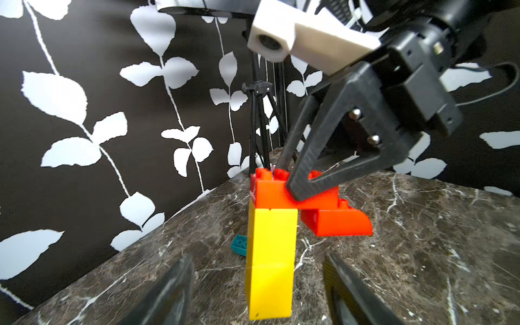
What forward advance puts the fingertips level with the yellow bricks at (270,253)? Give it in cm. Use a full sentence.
The remaining forward travel before the fingers are even with the yellow bricks at (270,253) is 2.6 cm.
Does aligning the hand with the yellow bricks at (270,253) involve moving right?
yes
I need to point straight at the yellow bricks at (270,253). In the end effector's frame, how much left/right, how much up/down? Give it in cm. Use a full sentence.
Aligning the claw with the yellow bricks at (270,253) in the end effector's frame takes 1.0 cm right and 2.8 cm down.
